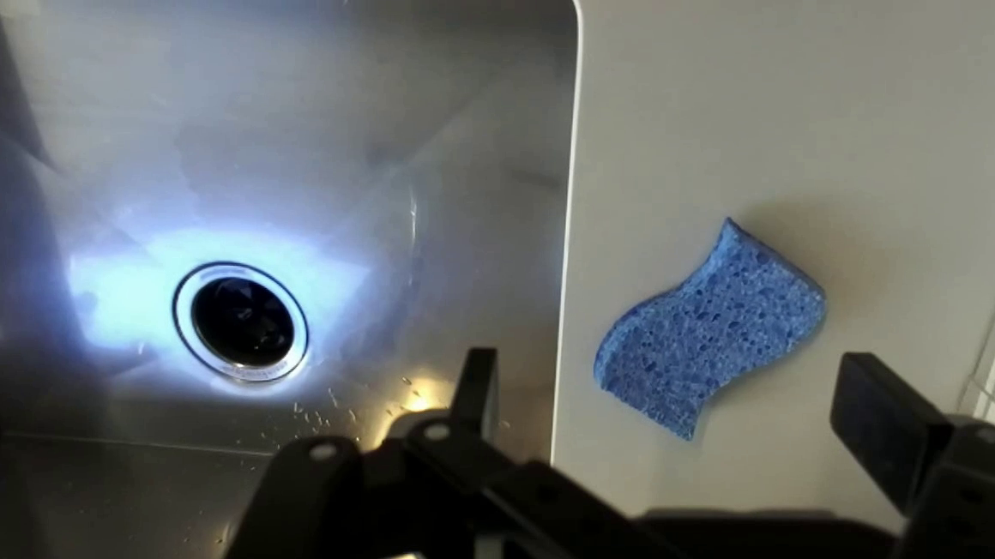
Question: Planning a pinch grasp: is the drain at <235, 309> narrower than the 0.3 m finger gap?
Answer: yep

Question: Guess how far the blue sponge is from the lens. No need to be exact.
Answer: 0.32 m

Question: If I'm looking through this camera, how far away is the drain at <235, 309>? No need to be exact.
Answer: 0.56 m

